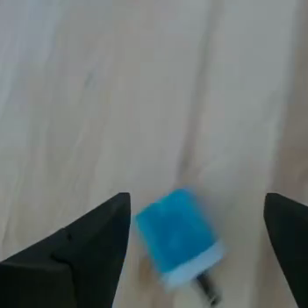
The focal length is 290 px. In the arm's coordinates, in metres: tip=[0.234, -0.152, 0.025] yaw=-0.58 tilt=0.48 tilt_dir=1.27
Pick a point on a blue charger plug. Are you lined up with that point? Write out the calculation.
Blue charger plug: at (177, 235)
Going straight down, the gripper lands at: (198, 201)
Offset right in the image ≈ -0.008 m
Offset up in the image ≈ -0.012 m
Image right, in the arm's axes = (cos(yaw), sin(yaw)) = (cos(-0.58), sin(-0.58)) = (0.836, -0.548)
Image up, in the arm's axes = (-sin(yaw), cos(yaw)) = (0.548, 0.836)
Move = offset right × image right + offset up × image up = -0.008 × (0.836, -0.548) + (-0.012) × (0.548, 0.836) = (-0.013, -0.006) m
Goal = tip + move = (0.234, -0.152) + (-0.013, -0.006) = (0.221, -0.158) m
Distance to move = √((-0.013)² + (-0.006)²) = 0.014 m
Lined up (within 0.02 m)? 0.014 < 0.02, so yes
